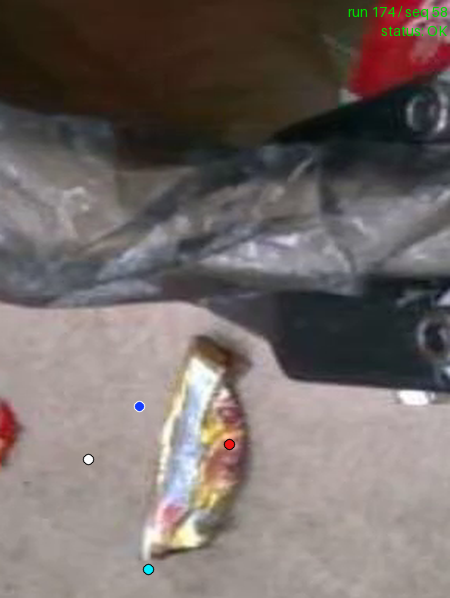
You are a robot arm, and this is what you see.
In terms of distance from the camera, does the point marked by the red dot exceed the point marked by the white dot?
no
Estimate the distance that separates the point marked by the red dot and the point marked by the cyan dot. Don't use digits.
one hundred seventy-three millimetres
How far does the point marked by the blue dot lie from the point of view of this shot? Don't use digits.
seven hundred sixty-five millimetres
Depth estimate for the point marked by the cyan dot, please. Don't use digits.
seven hundred sixty-two millimetres
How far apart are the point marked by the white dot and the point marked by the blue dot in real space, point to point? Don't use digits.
eighty-nine millimetres
